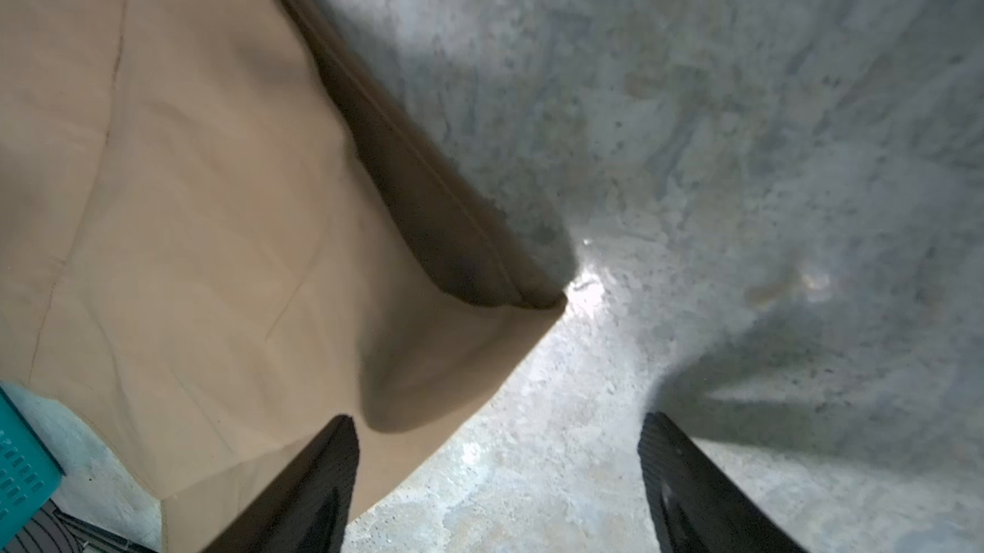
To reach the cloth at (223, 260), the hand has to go left.
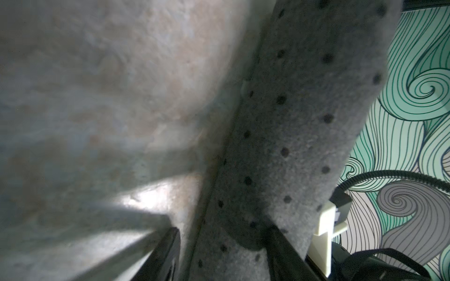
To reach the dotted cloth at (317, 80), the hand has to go right.
